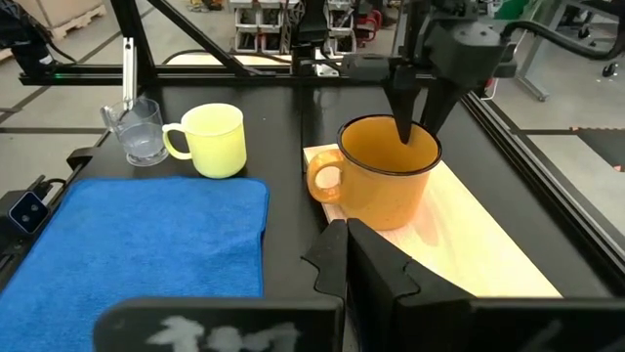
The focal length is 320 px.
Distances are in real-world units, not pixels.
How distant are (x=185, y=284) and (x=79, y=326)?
0.342 feet

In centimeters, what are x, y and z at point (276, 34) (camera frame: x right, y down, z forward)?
(-24.9, -96.0, 211.7)

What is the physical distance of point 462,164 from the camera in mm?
535

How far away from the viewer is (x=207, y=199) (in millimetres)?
452

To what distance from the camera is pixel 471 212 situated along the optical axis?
0.425 m

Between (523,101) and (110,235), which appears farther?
(523,101)

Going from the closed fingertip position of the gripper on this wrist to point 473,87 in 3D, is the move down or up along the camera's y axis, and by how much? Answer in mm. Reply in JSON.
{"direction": "up", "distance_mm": 99}

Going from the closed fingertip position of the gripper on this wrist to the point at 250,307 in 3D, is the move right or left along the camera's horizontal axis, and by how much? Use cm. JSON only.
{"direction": "left", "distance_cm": 1.7}

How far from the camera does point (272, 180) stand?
0.491 metres

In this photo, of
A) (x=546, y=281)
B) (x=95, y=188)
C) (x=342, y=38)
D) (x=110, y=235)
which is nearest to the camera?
(x=546, y=281)

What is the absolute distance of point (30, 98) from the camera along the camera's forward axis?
2.033 m

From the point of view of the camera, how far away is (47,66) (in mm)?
674

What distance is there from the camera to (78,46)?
8.733ft

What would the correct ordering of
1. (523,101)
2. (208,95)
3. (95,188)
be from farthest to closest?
(523,101) > (208,95) > (95,188)

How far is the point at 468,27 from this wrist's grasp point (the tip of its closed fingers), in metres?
0.259

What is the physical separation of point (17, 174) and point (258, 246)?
1.752m

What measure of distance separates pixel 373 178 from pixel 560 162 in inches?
89.41

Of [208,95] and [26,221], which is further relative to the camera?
[208,95]

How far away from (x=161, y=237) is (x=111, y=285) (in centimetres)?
7.5

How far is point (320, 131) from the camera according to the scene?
59.6cm

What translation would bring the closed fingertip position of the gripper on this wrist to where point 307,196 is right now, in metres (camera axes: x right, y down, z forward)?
(-0.020, 0.011, 0.359)

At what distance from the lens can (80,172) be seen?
0.484 meters

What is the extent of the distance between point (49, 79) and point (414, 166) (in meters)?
0.797

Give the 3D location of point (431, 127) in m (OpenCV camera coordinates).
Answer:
(0.141, -0.059, 0.376)

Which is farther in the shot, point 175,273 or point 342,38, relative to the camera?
point 342,38

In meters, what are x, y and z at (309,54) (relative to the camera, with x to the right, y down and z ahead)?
(-0.010, -0.276, 0.706)

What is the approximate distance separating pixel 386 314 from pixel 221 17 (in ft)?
12.218
